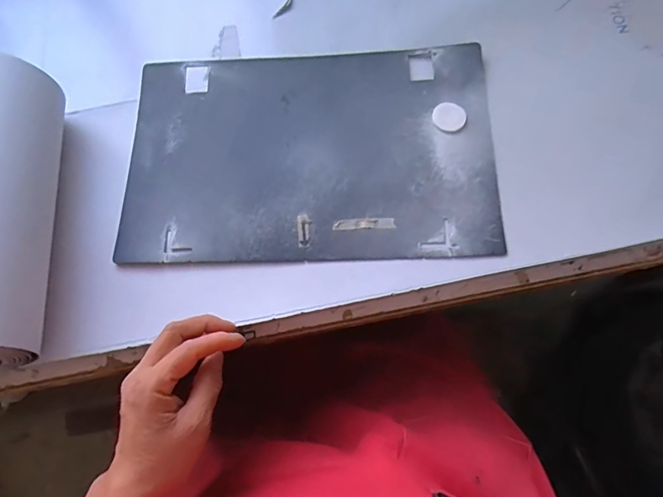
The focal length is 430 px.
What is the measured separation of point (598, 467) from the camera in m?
0.74

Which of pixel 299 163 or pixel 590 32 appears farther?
pixel 590 32

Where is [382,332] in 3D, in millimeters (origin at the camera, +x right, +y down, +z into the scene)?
(70, 115, 594)

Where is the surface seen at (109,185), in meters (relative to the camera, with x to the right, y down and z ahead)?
(-0.217, -0.061, 0.421)

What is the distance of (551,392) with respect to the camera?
89.9cm

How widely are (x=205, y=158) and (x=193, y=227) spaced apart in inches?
2.96

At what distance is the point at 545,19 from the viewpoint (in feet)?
1.62

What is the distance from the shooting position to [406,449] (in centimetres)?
38.1

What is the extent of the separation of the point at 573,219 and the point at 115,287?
16.72 inches

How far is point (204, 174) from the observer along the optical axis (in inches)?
16.77

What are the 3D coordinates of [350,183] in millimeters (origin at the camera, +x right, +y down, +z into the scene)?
(18, -62, 410)

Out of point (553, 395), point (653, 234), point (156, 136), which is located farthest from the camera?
point (553, 395)

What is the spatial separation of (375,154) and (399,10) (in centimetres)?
22.1

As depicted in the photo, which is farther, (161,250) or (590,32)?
(590,32)

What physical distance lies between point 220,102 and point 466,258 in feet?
0.96

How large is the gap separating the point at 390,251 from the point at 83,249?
0.924ft

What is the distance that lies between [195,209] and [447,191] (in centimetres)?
23.8

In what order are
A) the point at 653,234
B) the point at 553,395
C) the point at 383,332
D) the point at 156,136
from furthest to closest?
the point at 553,395
the point at 383,332
the point at 156,136
the point at 653,234

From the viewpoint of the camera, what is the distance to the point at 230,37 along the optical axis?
52.5 cm

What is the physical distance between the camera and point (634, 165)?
414 mm

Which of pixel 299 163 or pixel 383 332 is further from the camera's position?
pixel 383 332

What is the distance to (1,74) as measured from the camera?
48.2 centimetres

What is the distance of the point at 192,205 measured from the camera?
1.359 ft
